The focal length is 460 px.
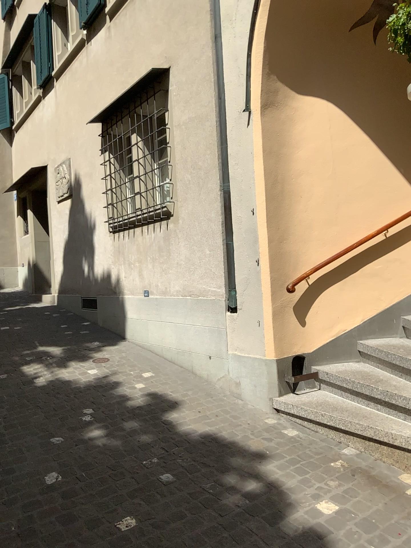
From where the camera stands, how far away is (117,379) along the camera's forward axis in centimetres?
435

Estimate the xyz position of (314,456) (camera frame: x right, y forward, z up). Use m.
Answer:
(0.69, 2.92, -1.17)

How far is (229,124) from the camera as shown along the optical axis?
3900mm

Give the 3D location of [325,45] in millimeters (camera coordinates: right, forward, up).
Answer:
(1005, 3859, 1920)

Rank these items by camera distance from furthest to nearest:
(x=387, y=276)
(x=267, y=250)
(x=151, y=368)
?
(x=151, y=368), (x=387, y=276), (x=267, y=250)

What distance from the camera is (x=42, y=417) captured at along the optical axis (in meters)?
3.55

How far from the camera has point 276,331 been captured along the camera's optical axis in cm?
373

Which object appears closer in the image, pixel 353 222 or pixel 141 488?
pixel 141 488

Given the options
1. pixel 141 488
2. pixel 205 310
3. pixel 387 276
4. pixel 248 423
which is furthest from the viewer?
pixel 205 310

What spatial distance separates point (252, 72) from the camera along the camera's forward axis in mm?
3562

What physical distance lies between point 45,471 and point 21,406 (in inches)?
42.6

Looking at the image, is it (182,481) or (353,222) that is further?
(353,222)

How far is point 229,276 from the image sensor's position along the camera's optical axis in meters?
3.97

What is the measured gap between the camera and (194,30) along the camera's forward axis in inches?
168

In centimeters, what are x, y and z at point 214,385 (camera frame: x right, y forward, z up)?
(7, 420, -104)

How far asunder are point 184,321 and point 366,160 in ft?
7.41

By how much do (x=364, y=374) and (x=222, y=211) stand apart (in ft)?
5.82

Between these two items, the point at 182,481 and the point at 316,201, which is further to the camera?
the point at 316,201

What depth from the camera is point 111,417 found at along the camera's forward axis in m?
3.53

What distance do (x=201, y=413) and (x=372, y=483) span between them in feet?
4.58

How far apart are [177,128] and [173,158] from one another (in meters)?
0.30

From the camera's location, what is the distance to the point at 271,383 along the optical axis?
3711 mm

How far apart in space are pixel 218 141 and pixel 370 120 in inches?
51.9
